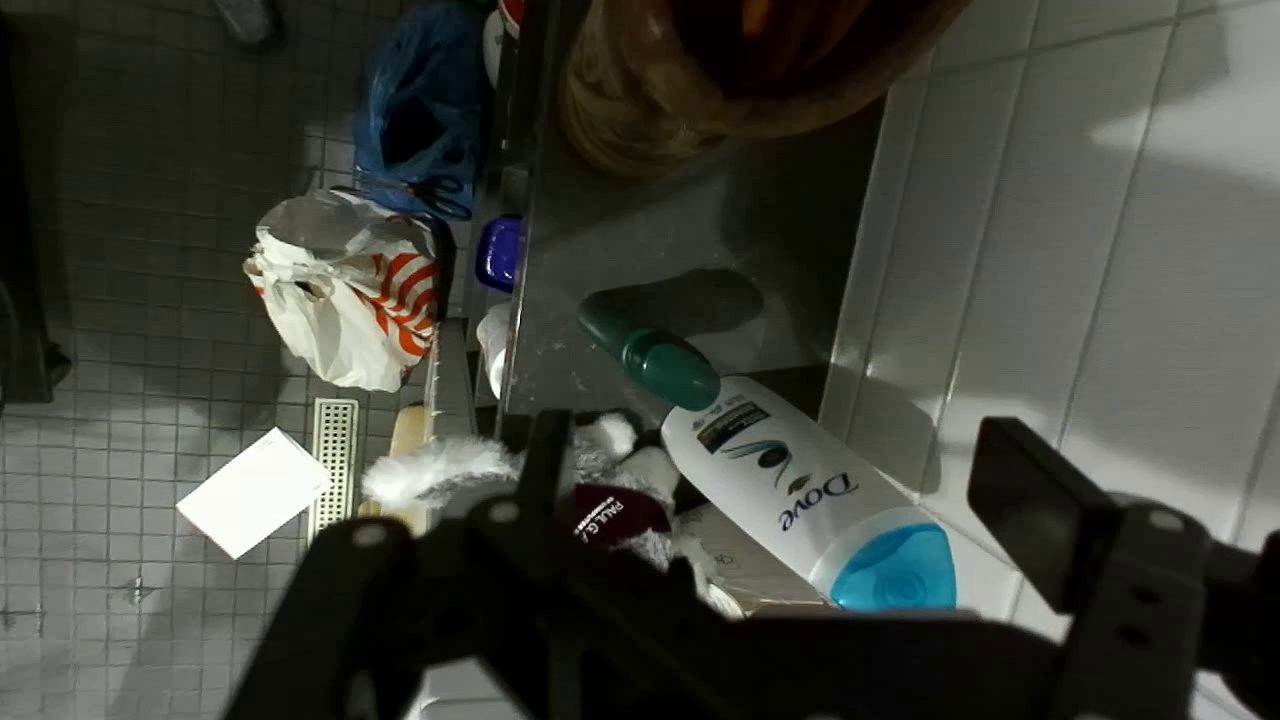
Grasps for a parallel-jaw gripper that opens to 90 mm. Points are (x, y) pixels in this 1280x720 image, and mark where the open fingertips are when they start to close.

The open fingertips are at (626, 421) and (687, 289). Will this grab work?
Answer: Yes

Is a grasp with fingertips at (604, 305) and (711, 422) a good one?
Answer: Yes

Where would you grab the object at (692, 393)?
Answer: [[639, 404], [682, 310]]

